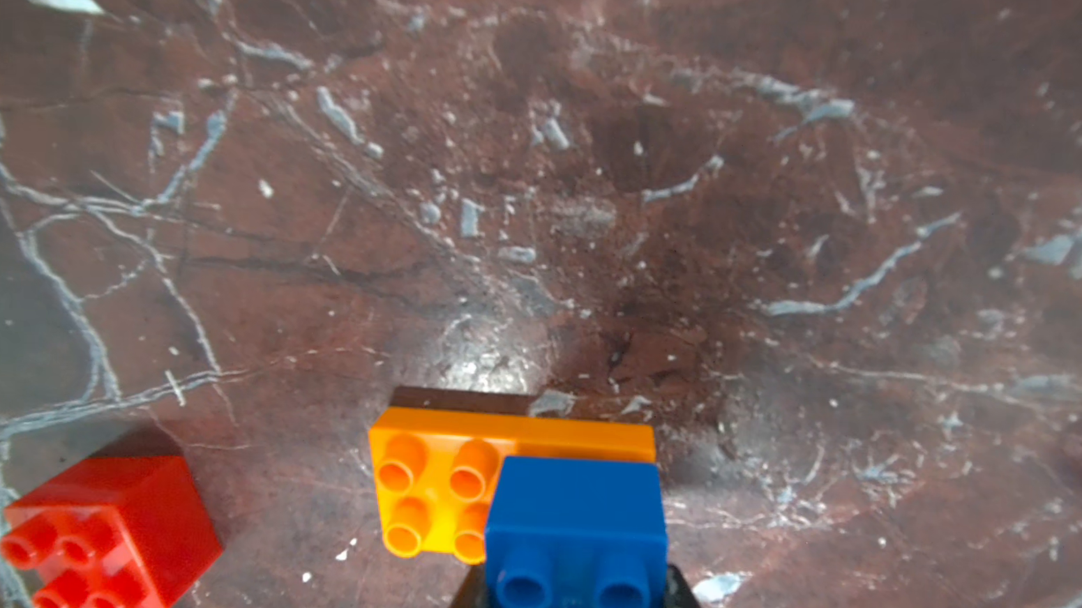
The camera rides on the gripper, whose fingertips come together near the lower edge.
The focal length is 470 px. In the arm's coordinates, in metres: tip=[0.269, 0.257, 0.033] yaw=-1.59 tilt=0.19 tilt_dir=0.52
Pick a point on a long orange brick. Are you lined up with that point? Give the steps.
Long orange brick: pixel (434, 487)
Spot straight below the gripper: (573, 586)
Error right in the image: about -0.034 m
Error up in the image: about 0.009 m
Image right, in the arm's axes = (cos(yaw), sin(yaw)) = (cos(-1.59), sin(-1.59)) = (-0.019, -1.000)
Image up, in the arm's axes = (-sin(yaw), cos(yaw)) = (1.000, -0.019)
Move = error right * image right + error up * image up = -0.034 * (-0.019, -1.000) + 0.009 * (1.000, -0.019) = (0.010, 0.034) m
Goal = tip + move = (0.269, 0.257) + (0.010, 0.034) = (0.279, 0.291) m
Distance to move = sqrt(0.010^2 + 0.034^2) = 0.035 m
Lined up (within 0.02 m)? 0.035 >= 0.02, so no
